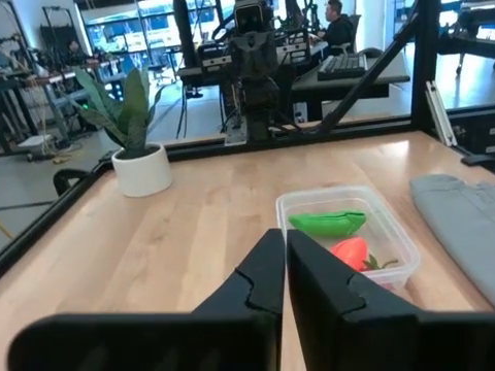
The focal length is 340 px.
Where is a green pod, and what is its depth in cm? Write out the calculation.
Position in the image: (328, 225)
Edge pixels: (292, 224), (362, 224)
Apparent span = 362 - 292 = 70 px
Real span ~ 8.5 cm
Depth = focal length * real span / apparent span = 340 * 8.5 / 70 = 41.3 cm
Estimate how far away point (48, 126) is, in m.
3.85
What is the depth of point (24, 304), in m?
0.38
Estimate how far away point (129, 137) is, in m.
0.58
